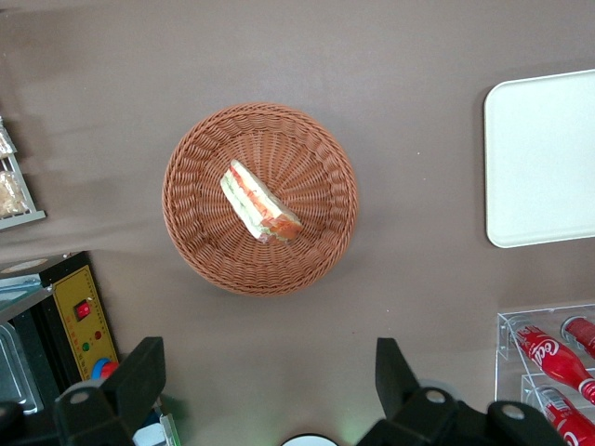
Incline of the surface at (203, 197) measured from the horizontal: 13°
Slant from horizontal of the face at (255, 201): 47°
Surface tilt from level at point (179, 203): 55°
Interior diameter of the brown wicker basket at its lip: 27 centimeters
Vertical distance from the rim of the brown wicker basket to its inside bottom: 4 centimeters
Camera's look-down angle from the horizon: 78°
